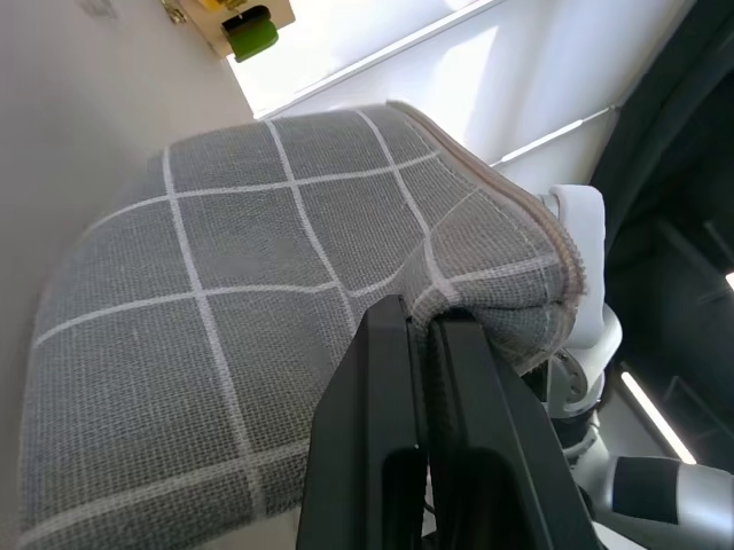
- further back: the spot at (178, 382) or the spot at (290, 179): spot at (290, 179)
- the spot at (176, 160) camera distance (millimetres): 156
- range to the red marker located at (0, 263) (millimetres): no red marker visible
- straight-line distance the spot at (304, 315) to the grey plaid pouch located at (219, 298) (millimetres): 21
